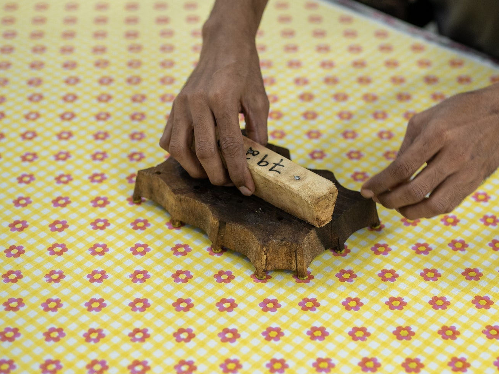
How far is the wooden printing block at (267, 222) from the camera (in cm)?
103.9
